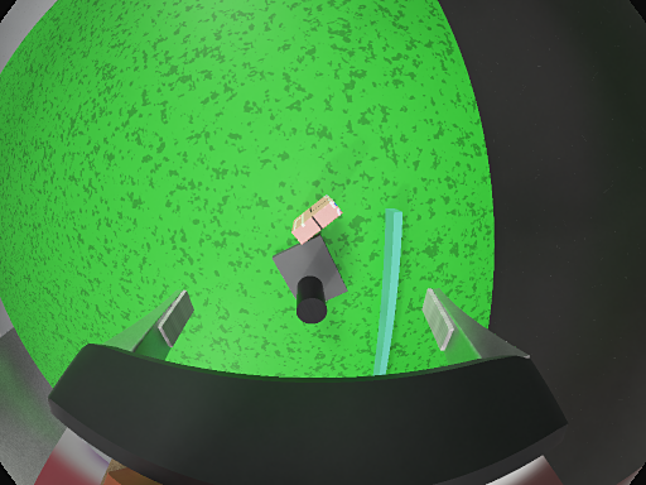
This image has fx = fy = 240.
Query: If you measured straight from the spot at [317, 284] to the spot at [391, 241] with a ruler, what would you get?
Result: approx. 85 mm
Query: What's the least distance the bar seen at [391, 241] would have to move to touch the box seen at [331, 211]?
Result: approx. 54 mm
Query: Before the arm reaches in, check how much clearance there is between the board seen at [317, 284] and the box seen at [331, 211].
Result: approx. 11 mm
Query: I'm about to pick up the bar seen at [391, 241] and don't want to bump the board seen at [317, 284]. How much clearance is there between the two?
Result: approx. 42 mm
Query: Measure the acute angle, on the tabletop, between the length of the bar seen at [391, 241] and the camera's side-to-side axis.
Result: approx. 88°
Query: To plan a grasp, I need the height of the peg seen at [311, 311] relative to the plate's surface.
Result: approx. 48 mm
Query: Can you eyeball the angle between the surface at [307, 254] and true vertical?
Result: approx. 90°
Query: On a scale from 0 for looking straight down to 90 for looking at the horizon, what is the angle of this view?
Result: approx. 17°
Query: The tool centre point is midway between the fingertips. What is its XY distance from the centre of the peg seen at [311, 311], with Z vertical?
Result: approx. 68 mm
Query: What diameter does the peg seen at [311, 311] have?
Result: approx. 28 mm
